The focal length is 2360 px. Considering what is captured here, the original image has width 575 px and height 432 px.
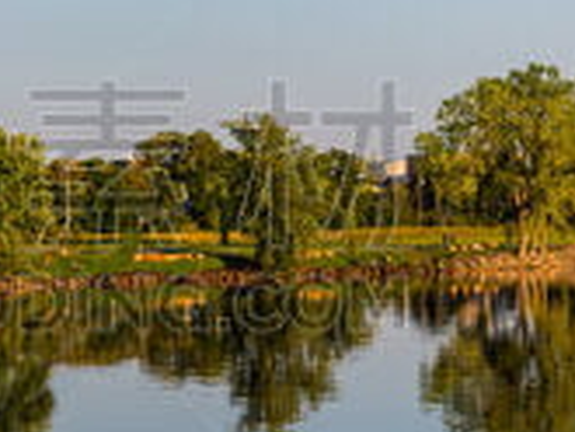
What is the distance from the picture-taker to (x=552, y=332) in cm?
6996

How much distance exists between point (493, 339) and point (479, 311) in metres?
13.1

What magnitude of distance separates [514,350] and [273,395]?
14.7m

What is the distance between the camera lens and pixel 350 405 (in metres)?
48.6

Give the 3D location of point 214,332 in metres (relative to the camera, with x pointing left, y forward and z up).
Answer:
(2.08, 67.19, -3.31)

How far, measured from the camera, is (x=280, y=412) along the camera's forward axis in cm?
4684

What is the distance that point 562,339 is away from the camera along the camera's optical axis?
2638 inches

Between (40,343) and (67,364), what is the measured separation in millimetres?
6805

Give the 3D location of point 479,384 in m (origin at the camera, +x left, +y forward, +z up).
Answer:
(-4.20, 53.20, -3.74)

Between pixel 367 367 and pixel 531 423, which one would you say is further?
pixel 367 367

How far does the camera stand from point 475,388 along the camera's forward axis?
52.3 meters

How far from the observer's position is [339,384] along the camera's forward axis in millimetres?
52630

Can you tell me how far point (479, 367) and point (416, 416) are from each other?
10.9 metres

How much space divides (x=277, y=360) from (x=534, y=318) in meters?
20.3

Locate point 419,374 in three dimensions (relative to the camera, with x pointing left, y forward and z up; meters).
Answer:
(-3.02, 55.42, -3.67)

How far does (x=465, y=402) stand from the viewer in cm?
4954

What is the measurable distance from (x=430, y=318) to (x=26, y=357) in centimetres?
1959

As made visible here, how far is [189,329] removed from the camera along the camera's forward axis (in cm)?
6855

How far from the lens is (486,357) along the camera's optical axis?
199 ft
